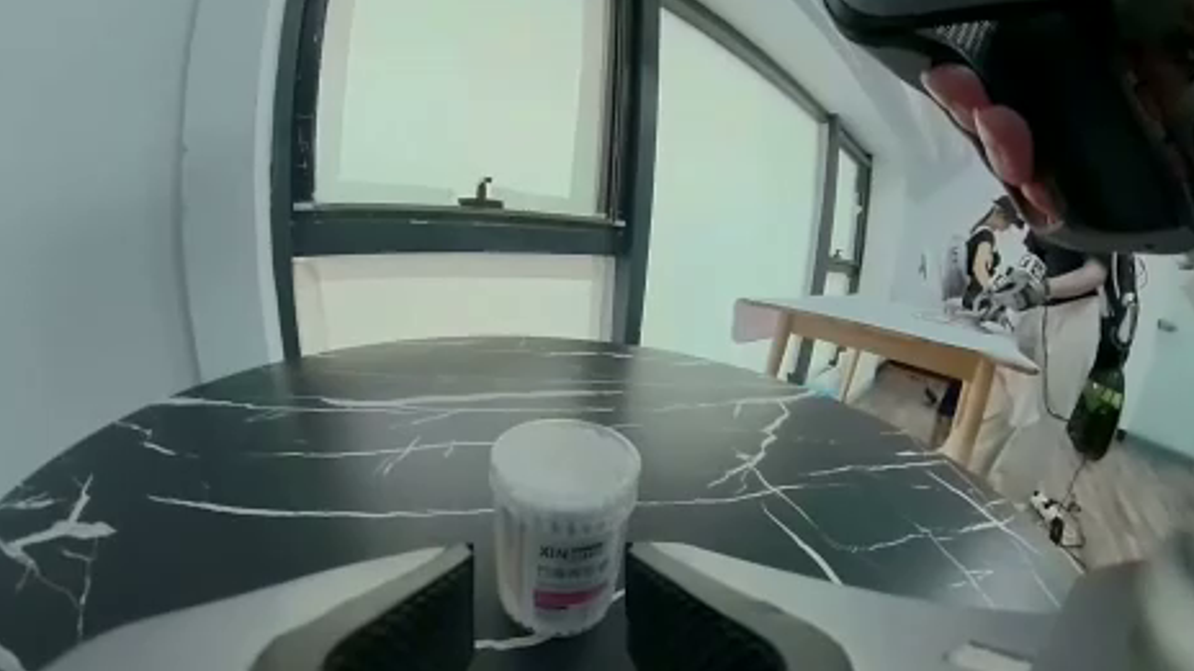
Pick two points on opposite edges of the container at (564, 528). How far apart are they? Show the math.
True size ≈ 4.7 cm
Edge pixels: (495, 528), (626, 528)
Size in pixels = 626 − 495 = 131 px
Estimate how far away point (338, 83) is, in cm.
65.4
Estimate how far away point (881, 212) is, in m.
2.290
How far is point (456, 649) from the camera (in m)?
0.078
